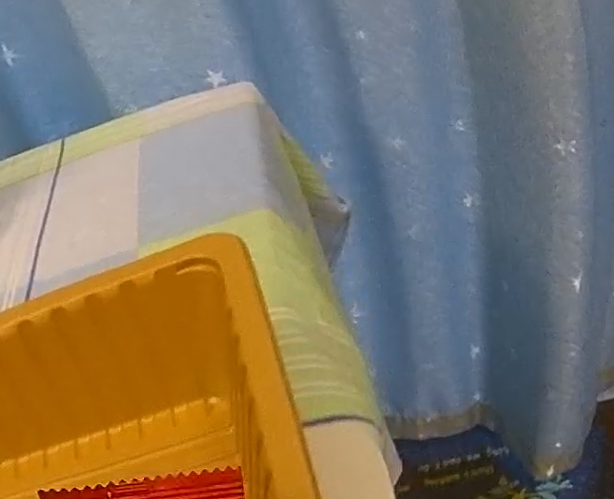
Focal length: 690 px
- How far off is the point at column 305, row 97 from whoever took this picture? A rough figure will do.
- Its depth is about 764 mm.
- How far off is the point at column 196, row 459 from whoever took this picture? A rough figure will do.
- Its depth is about 287 mm.
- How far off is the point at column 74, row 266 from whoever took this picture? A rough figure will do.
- Its depth is about 440 mm.
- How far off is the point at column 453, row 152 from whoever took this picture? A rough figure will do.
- Its depth is about 828 mm.
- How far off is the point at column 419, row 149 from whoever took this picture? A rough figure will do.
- Its depth is about 821 mm.
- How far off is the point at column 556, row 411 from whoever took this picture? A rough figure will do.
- Its depth is about 958 mm.
